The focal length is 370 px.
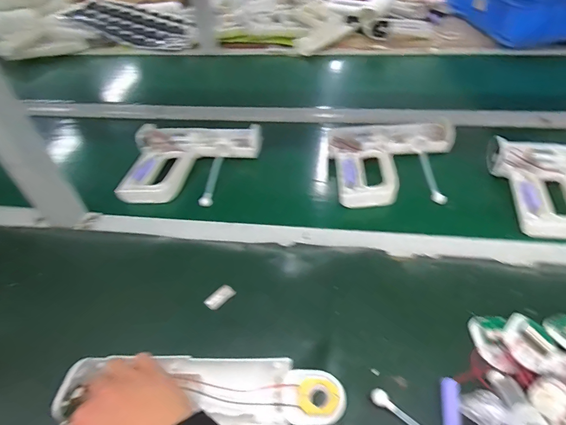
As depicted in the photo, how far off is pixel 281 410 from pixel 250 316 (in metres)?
0.14

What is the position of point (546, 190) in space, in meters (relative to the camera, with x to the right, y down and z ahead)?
(0.382, -0.033, 0.542)

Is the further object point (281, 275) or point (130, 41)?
point (130, 41)

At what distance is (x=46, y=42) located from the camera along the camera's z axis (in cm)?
106.9

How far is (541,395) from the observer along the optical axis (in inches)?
12.51

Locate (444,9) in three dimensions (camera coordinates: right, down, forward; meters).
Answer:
(0.501, -0.628, 1.155)

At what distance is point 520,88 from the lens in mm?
1000

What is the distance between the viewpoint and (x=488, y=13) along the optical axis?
101.2 cm

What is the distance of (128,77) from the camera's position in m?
2.46

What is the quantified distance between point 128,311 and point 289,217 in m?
0.41

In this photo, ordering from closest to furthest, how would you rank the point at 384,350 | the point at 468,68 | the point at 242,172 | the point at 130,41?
the point at 384,350 < the point at 242,172 < the point at 468,68 < the point at 130,41

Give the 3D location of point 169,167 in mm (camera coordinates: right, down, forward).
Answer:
(-194, -78, 640)

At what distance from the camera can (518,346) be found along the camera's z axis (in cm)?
37.0

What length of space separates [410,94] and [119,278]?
91.3 cm

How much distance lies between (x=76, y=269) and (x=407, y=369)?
16.74 inches

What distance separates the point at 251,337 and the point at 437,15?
1.13 meters

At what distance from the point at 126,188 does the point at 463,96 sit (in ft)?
2.92

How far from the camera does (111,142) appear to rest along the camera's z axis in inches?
39.10

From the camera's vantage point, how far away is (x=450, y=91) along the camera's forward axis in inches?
40.15

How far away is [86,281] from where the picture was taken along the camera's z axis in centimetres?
48.8

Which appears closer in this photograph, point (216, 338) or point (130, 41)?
point (216, 338)

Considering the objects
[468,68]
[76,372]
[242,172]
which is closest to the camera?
[76,372]

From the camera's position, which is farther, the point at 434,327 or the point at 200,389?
the point at 434,327
